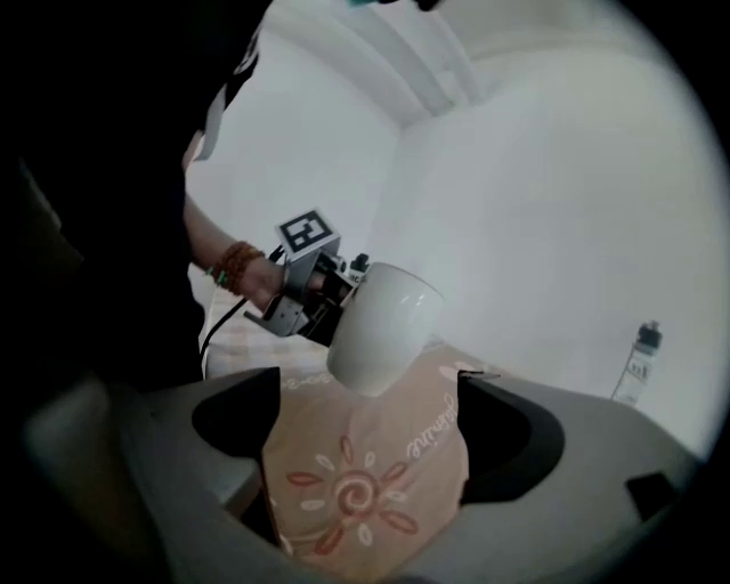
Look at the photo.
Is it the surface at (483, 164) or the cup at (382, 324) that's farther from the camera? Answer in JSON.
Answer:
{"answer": "surface at (483, 164)"}
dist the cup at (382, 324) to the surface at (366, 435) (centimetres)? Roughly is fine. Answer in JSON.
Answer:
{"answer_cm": 15}
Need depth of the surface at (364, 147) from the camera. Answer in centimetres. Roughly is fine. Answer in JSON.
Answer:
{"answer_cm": 76}
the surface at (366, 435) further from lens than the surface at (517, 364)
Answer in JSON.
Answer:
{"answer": false}
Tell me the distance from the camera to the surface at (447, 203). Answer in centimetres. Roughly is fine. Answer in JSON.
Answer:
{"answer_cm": 61}
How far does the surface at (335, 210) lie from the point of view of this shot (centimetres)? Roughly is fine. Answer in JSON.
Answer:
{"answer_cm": 80}
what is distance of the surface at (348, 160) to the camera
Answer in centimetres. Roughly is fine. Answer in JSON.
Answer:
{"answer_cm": 75}
